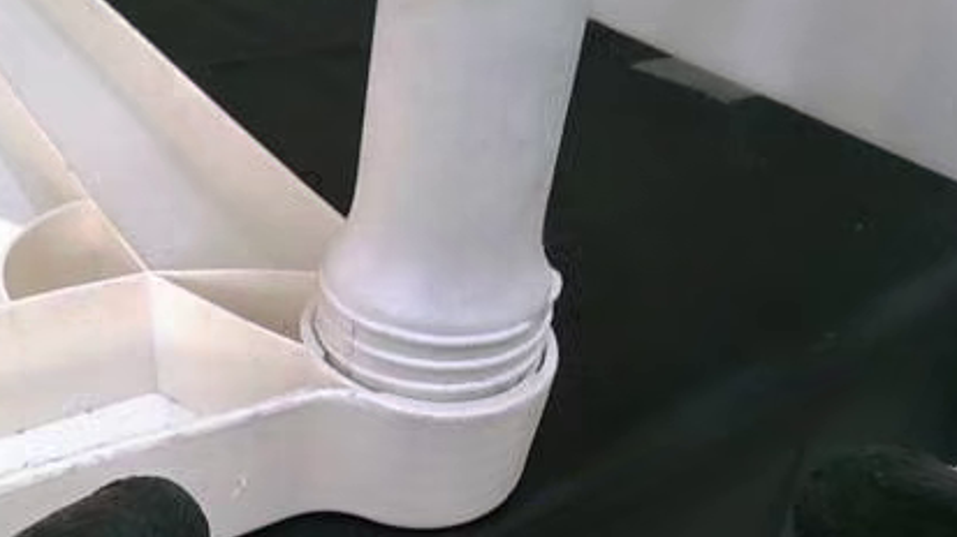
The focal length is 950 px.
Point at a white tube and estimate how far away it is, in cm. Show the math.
Location: (436, 276)
Edge pixels: (370, 92), (562, 126)
Size in pixels = √((562 − 370)² + (126 − 92)²) = 195 px
Real size ≈ 3.7 cm
Distance = focal length × real size / size in pixels = 950 × 3.7 / 195 = 18.0 cm
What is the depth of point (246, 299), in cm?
21.8
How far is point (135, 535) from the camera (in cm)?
8.3
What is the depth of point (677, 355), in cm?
29.0
